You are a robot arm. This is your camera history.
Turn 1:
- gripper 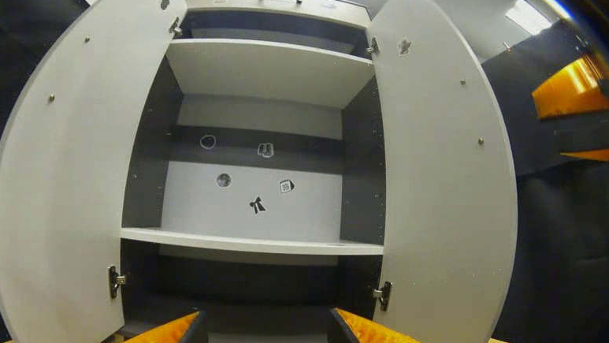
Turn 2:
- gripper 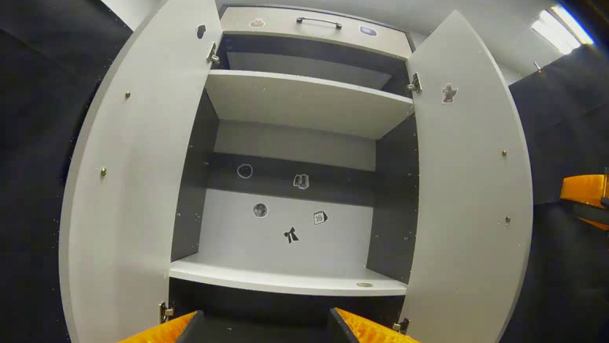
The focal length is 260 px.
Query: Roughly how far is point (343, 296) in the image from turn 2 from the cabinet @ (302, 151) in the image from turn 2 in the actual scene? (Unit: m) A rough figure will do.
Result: 0.47 m
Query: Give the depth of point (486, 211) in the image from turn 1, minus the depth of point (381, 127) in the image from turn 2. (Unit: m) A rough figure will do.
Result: -0.43 m
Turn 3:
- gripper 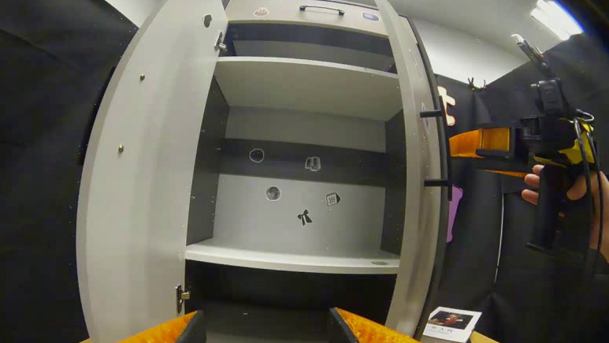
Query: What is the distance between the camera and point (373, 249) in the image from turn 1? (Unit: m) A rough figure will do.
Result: 0.40 m
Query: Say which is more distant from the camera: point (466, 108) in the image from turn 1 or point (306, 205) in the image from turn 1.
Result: point (306, 205) in the image from turn 1
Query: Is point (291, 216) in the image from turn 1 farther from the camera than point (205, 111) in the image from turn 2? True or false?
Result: true
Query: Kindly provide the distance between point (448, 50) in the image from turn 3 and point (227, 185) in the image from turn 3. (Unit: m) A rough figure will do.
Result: 1.61 m
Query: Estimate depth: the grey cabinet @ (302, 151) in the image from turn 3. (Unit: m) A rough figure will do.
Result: 0.70 m
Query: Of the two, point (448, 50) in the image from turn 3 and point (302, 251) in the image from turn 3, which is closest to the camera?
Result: point (302, 251) in the image from turn 3
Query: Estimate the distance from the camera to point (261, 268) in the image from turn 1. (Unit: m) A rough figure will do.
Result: 0.58 m
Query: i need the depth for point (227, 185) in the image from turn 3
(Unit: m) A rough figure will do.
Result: 0.66 m
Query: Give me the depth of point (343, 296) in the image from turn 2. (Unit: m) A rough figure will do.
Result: 0.62 m
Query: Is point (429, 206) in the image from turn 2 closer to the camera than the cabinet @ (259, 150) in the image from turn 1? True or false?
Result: true
